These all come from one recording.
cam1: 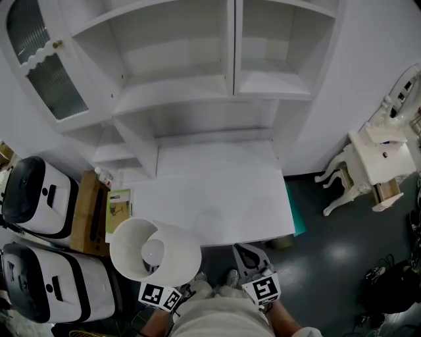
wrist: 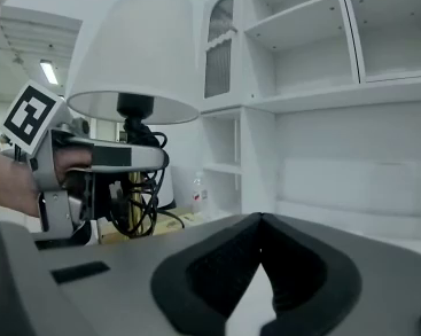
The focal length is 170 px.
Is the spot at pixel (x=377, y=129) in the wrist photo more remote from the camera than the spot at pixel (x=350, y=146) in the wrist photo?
No
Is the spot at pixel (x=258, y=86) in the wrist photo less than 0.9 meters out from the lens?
Yes
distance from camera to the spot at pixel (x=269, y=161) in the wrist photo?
0.759 meters
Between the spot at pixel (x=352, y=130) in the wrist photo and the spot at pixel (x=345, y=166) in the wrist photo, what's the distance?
0.152 meters
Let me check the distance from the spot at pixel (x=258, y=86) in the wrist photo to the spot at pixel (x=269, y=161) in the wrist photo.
0.341 meters
